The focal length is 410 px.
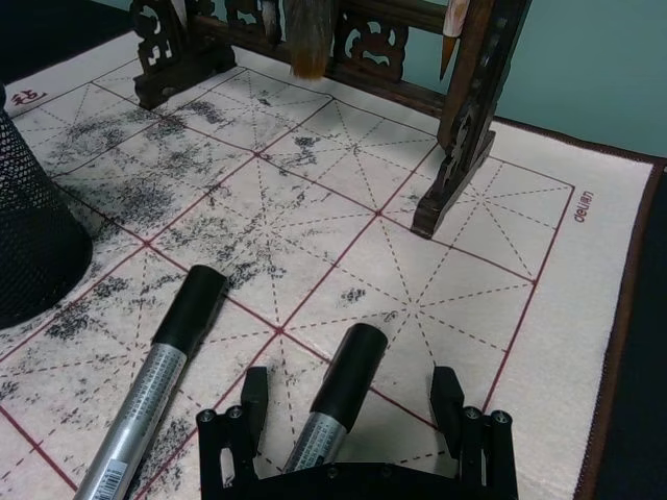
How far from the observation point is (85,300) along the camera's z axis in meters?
0.217

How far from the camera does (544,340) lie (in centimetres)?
20.4

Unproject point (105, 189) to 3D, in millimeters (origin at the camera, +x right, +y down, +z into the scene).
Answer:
(-151, -41, 274)

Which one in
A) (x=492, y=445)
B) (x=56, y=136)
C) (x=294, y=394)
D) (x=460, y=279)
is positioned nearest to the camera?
(x=492, y=445)

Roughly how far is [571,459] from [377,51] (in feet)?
0.761

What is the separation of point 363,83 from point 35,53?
0.352 meters

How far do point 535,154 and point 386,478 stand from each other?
27.1 centimetres

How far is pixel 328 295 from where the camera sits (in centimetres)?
22.1

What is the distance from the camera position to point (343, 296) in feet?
0.725

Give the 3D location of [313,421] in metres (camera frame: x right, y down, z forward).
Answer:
(-0.007, 0.069, 0.165)

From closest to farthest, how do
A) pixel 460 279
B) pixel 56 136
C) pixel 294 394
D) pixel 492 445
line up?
pixel 492 445 → pixel 294 394 → pixel 460 279 → pixel 56 136

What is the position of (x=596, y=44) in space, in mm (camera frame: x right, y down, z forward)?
(181, -141, 277)

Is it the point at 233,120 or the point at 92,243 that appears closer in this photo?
the point at 92,243

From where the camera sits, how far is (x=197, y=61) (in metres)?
0.353

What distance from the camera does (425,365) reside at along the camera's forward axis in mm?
196

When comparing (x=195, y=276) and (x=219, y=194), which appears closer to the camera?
(x=195, y=276)

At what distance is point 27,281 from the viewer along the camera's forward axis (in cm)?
20.0

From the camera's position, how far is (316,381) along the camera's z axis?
0.190 meters

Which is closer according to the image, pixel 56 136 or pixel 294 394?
pixel 294 394

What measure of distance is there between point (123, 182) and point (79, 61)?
20.0 cm

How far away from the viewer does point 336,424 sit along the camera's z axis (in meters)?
0.163

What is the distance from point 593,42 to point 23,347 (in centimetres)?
38.9

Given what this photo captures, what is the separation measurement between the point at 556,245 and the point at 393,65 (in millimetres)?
146
